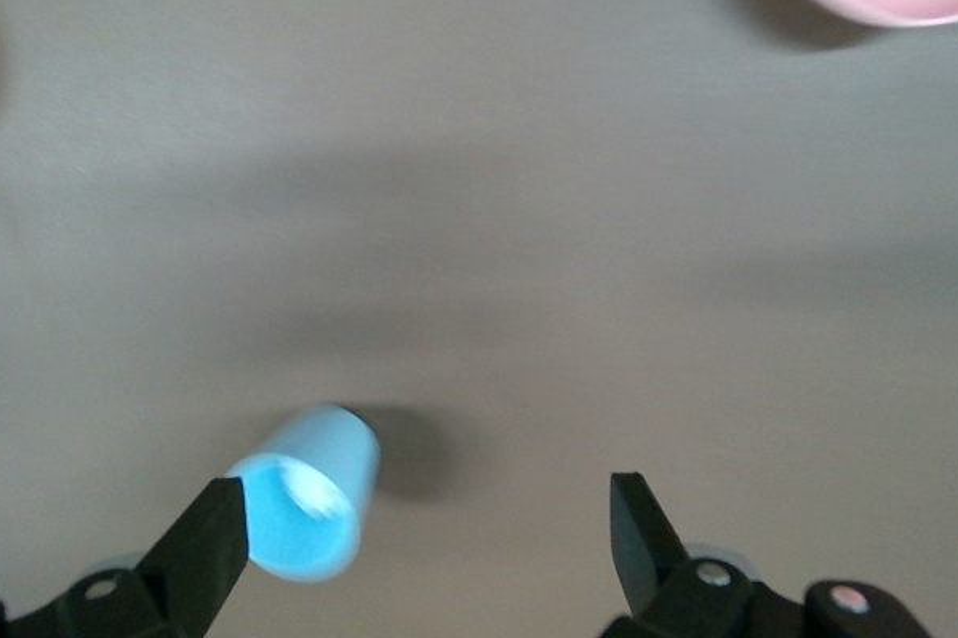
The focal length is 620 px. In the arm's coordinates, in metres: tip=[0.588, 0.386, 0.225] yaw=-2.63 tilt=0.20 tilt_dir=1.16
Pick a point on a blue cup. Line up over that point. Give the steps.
Blue cup: pixel (320, 477)
Going straight down, the gripper lands at: (512, 264)
Offset right in the picture ≈ -0.098 m
Offset up in the picture ≈ -0.102 m
Picture right, in the arm's axes = (cos(yaw), sin(yaw)) = (cos(-2.63), sin(-2.63)) = (-0.872, -0.490)
Picture up, in the arm's axes = (-sin(yaw), cos(yaw)) = (0.490, -0.872)
Move = offset right × picture right + offset up × picture up = -0.098 × (-0.872, -0.490) + (-0.102) × (0.490, -0.872) = (0.035, 0.137) m
Target = tip + move = (0.588, 0.386) + (0.035, 0.137) = (0.623, 0.523) m
Length of the move = √(0.035² + 0.137²) = 0.141 m
Lined up already (within 0.02 m)? 0.141 ≥ 0.02, so no
